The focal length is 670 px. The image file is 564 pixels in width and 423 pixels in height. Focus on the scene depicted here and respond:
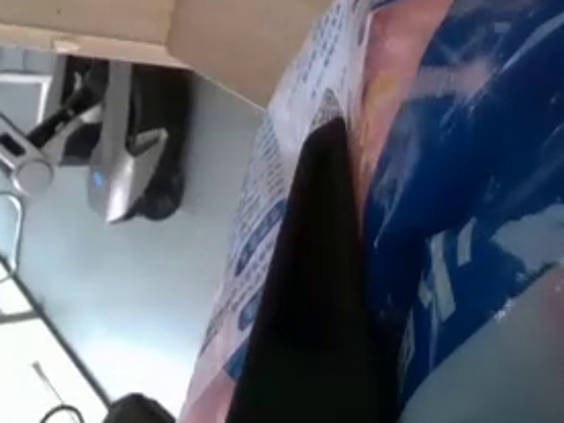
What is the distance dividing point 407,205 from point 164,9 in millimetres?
593

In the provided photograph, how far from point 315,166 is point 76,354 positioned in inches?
105.51

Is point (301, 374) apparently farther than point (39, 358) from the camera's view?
No

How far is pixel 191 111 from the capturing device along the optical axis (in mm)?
1916

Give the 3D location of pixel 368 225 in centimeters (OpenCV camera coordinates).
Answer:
(1.1, 0.2, 8.6)

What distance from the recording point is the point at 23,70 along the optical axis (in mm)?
2573

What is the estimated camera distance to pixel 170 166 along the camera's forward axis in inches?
74.26

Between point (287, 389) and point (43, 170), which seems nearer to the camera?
point (287, 389)

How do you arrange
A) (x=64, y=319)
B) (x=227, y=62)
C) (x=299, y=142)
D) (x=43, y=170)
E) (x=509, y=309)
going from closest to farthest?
(x=509, y=309) → (x=299, y=142) → (x=227, y=62) → (x=43, y=170) → (x=64, y=319)

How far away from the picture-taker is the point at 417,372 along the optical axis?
2.98 inches

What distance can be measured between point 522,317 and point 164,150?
1.83 metres

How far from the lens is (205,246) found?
1.90 metres

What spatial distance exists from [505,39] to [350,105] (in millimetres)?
32

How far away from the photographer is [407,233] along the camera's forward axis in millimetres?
80

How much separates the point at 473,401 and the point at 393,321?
16 mm

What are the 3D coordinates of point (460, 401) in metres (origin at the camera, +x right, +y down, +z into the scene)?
(0.019, 0.020, 0.071)

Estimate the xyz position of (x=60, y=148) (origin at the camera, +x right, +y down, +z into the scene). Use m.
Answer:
(-0.617, -0.178, 1.876)

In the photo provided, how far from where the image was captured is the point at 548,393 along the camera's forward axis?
6.6 centimetres

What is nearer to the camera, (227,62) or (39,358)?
(227,62)

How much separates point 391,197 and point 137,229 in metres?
2.16

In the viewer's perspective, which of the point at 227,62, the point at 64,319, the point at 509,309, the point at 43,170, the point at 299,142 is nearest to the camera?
the point at 509,309

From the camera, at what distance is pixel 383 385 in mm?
81

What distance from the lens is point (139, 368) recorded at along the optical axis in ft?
7.26
